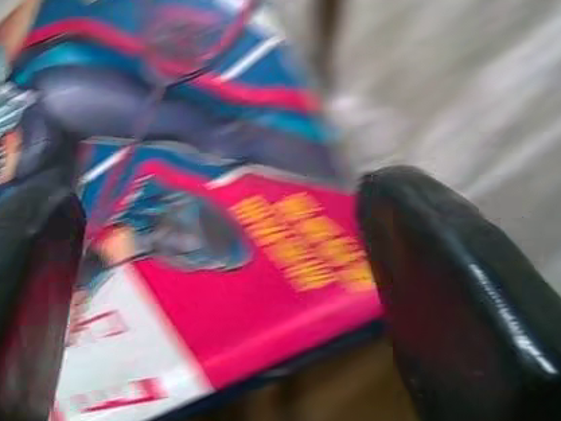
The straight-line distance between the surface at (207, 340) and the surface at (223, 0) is 3.9 in.
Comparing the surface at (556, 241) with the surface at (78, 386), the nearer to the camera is the surface at (556, 241).
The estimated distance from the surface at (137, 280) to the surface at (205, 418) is 1.6 in.
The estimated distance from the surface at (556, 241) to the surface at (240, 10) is 4.0 in.
